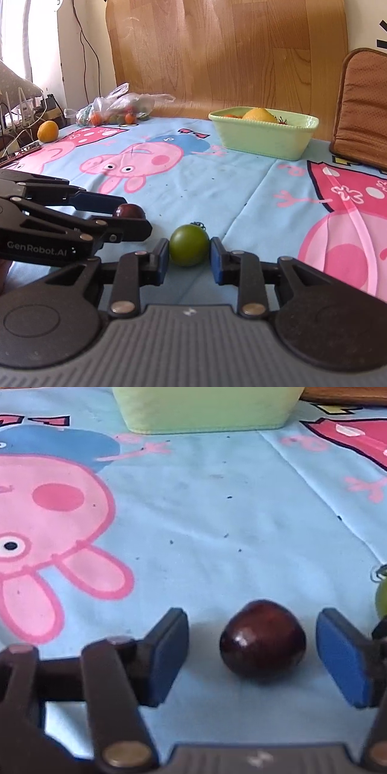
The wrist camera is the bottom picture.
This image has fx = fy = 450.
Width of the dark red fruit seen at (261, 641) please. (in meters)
0.028m.

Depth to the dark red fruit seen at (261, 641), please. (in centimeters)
14.2cm.

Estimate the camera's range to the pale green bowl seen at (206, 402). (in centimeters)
31.3cm.

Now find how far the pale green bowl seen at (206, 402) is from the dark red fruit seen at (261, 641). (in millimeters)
213mm.

